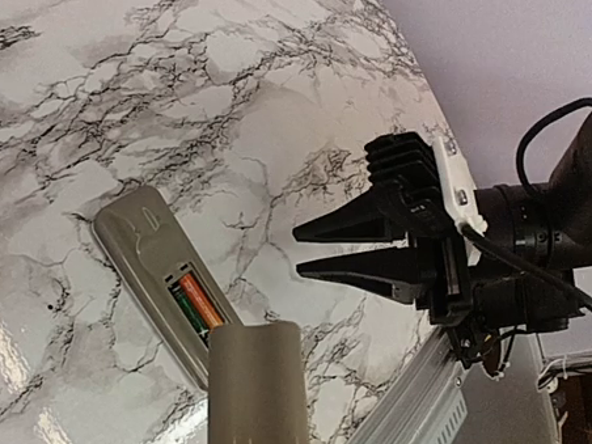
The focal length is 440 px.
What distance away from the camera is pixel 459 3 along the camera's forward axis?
61.2 centimetres

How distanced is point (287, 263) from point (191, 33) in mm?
208

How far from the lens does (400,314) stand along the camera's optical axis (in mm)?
430

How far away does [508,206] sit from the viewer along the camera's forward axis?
0.241m

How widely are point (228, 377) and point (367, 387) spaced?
0.302 metres

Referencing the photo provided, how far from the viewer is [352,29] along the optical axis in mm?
539

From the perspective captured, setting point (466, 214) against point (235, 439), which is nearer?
point (235, 439)

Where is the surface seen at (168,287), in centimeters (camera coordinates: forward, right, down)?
(24.6, -7.4, 3.8)

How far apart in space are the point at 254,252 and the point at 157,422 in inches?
5.55

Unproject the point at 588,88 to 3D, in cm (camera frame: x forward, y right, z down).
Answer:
(54.1, 43.4, -20.3)

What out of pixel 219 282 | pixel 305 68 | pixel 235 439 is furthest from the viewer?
pixel 305 68

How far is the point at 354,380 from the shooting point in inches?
14.15

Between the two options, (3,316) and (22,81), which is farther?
(22,81)

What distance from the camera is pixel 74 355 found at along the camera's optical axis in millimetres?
215

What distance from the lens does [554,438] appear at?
70.9 centimetres

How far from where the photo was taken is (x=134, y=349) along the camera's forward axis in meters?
0.241

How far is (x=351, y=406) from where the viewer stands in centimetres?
35.0

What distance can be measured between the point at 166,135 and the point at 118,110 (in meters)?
0.039

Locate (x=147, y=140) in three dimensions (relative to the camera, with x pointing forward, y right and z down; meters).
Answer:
(0.288, -0.101, -0.057)

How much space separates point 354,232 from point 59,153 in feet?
0.620

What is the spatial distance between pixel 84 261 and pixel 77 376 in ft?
0.219

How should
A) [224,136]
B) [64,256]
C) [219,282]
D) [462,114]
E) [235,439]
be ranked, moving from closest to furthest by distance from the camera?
[235,439]
[64,256]
[219,282]
[224,136]
[462,114]

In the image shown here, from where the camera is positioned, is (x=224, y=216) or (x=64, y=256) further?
(x=224, y=216)
